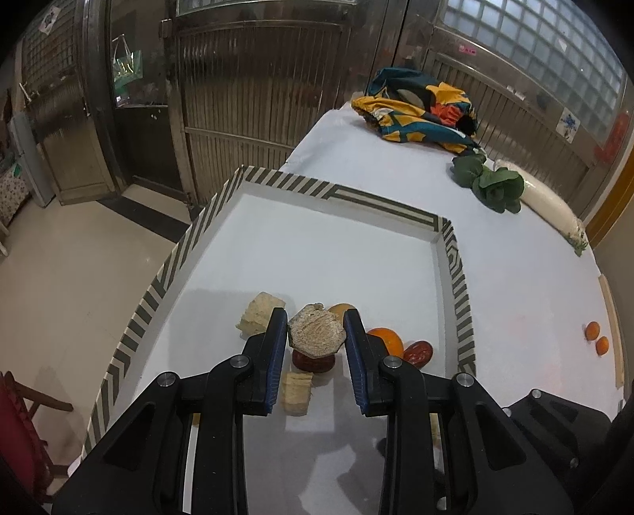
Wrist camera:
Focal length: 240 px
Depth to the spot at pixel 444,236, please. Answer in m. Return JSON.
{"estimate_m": 0.228}
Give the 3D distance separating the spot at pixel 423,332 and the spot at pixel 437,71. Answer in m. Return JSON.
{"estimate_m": 0.624}
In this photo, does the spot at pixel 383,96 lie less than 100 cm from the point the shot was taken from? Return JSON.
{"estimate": true}
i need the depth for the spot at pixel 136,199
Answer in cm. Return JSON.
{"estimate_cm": 133.0}
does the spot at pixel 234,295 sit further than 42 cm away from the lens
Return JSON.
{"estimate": false}
